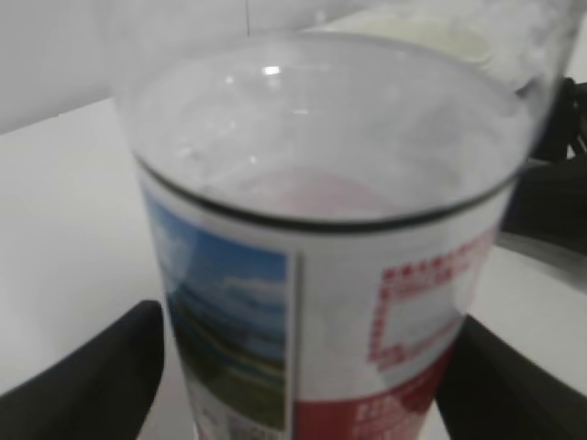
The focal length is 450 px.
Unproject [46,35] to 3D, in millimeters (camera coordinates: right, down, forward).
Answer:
(-175, -120, 323)

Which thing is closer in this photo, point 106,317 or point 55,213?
point 106,317

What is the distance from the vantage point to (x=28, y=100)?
1.090 feet

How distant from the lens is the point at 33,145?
29.8cm

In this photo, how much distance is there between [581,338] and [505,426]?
11.6cm

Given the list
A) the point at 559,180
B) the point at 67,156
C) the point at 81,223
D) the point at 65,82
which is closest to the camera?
the point at 559,180

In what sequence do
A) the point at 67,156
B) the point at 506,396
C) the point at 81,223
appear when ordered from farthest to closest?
the point at 67,156, the point at 81,223, the point at 506,396

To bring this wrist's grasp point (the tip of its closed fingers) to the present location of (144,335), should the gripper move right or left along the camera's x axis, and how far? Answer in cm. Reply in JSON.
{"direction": "left", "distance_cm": 3.6}

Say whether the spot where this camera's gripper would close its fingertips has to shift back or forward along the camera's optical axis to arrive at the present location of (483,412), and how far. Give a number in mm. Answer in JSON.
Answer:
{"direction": "back", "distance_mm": 28}

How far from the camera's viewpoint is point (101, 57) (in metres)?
0.361

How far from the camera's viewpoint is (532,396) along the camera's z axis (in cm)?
7.9

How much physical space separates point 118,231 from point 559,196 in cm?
20.3

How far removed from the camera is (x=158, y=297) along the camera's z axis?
195mm

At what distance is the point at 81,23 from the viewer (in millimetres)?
338

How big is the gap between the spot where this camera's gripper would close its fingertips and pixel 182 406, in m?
0.072

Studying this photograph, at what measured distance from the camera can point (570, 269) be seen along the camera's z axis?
208 millimetres

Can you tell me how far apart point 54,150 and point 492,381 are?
0.949 feet

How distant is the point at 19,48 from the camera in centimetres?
31.3

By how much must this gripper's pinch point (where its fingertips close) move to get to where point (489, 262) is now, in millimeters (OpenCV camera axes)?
(89, -5, 91)

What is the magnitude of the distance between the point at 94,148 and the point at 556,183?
264mm

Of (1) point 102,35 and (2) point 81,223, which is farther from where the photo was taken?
(1) point 102,35

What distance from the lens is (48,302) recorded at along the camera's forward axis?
190mm

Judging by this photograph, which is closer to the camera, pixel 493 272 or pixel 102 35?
pixel 493 272

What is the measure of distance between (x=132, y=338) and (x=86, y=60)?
1.043 feet

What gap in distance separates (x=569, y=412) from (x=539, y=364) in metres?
0.109

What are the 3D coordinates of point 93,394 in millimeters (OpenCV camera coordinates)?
(-35, 34, 81)

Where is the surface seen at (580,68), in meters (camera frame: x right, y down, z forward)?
(0.292, -0.139, 0.464)
